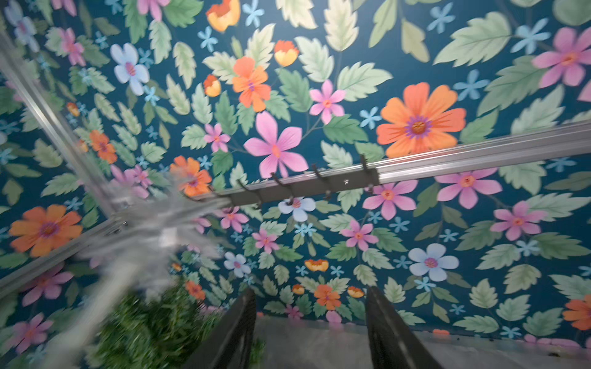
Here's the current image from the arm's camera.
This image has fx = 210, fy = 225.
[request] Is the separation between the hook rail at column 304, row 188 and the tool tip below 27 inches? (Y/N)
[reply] Y
